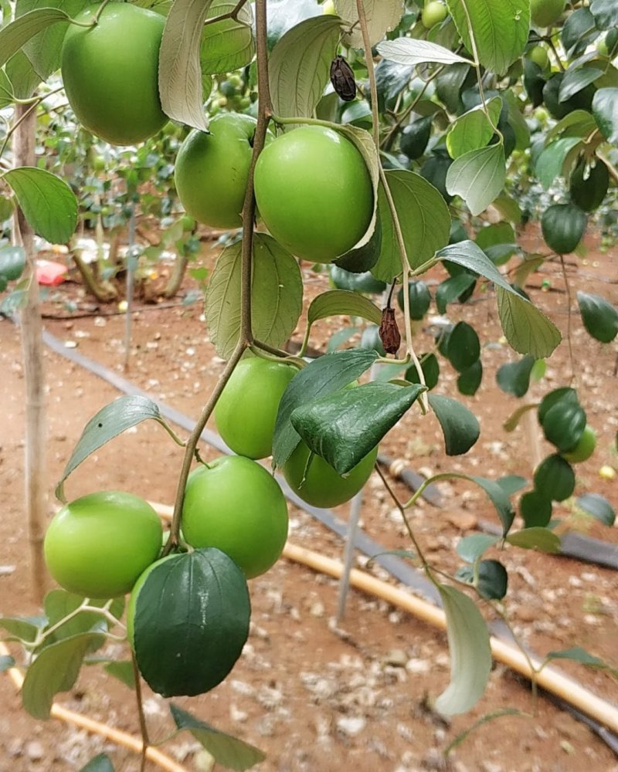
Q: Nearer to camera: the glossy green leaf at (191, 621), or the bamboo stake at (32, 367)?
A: The glossy green leaf.
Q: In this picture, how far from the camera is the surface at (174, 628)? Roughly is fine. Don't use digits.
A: Four hundred ninety millimetres.
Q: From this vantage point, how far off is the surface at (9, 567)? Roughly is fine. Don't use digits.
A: One thousand seven hundred forty-two millimetres.
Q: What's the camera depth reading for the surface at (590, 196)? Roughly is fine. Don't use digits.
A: Nine hundred ninety millimetres.
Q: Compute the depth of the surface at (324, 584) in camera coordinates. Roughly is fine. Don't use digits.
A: One thousand eight hundred twenty-six millimetres.
